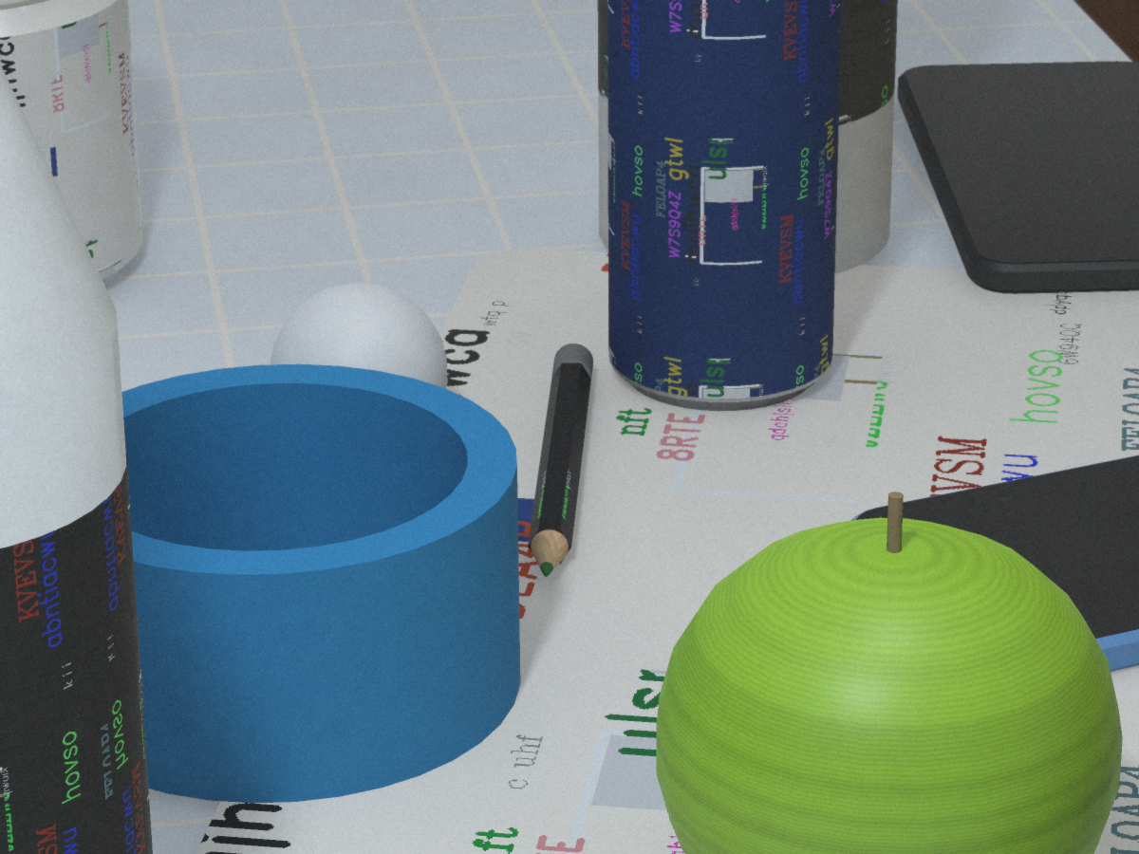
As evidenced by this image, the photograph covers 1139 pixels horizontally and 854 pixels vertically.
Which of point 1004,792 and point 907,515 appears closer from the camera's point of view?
point 1004,792

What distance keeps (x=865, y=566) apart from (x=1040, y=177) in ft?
1.202

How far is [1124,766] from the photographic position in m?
0.675

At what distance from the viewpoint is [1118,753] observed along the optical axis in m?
0.599

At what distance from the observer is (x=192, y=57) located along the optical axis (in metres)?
1.063

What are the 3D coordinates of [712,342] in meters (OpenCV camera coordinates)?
(0.033, -0.019, 0.813)

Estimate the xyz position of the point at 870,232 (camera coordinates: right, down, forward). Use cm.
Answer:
(7.7, -4.9, 90.5)

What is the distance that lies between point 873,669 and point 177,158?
453 mm

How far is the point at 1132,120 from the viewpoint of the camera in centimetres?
97.8

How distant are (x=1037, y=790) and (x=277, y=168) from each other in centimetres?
44.8

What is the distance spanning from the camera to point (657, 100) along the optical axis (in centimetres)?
79.3

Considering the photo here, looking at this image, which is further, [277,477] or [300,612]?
[277,477]

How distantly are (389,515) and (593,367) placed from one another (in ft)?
0.429

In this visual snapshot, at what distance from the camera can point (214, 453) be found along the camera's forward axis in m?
0.725

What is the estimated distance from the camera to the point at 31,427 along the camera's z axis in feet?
1.646

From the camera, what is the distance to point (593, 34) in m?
1.080

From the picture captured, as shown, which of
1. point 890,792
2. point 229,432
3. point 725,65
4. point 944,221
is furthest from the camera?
point 944,221
